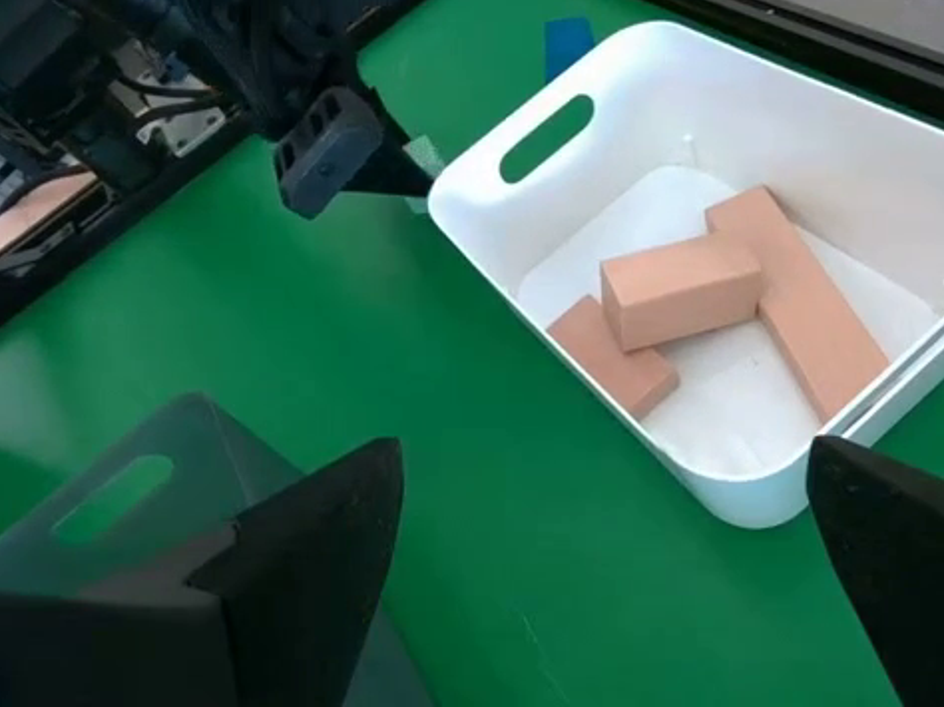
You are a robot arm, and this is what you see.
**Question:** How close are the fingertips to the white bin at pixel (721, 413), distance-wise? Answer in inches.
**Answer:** 6.7

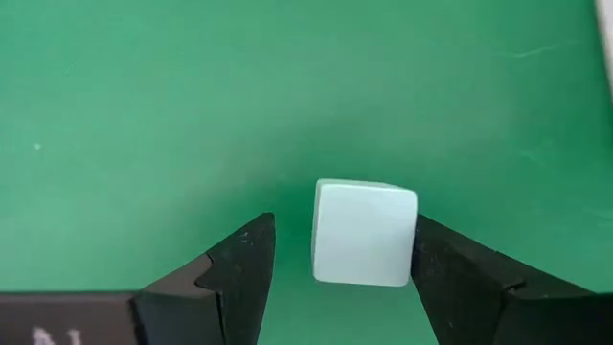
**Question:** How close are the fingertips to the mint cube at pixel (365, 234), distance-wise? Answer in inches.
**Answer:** 0.6

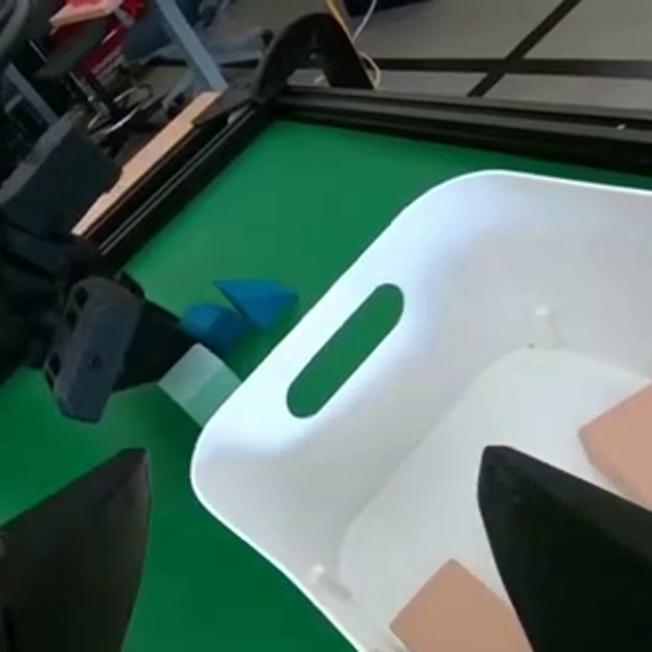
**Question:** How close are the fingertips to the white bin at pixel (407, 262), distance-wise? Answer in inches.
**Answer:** 4.9

